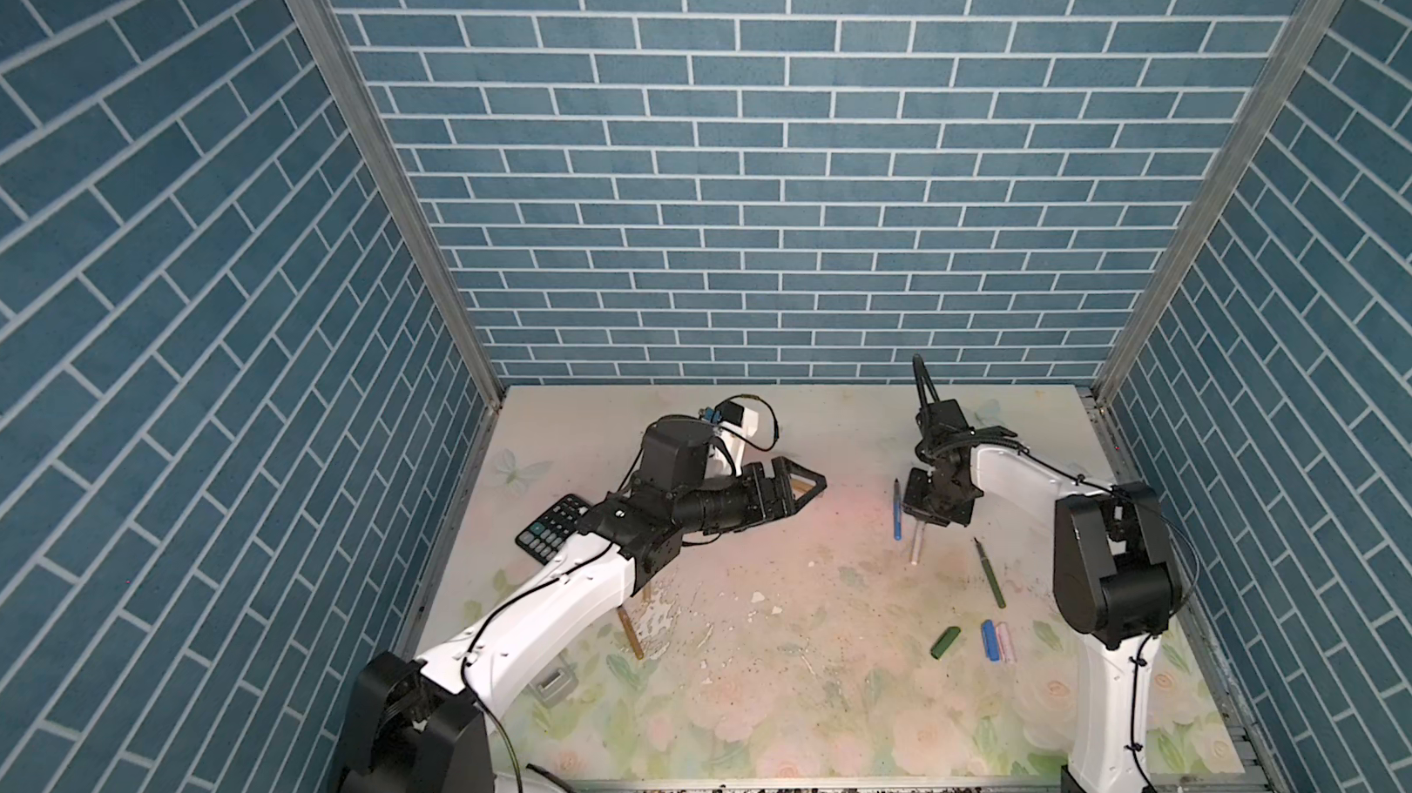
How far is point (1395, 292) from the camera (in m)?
0.687
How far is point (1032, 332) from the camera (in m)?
1.169
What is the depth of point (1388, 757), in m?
0.700
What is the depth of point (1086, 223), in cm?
100.4
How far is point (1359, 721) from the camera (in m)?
0.733
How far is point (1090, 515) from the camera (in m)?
0.580
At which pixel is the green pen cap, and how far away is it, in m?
(952, 634), 0.923 m
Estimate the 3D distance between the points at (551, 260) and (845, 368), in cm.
55.4
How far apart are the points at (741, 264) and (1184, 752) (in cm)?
93.5
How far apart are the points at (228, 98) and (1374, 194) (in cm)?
124.0
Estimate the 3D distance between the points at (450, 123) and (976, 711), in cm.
107.7
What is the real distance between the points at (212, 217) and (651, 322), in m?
0.608
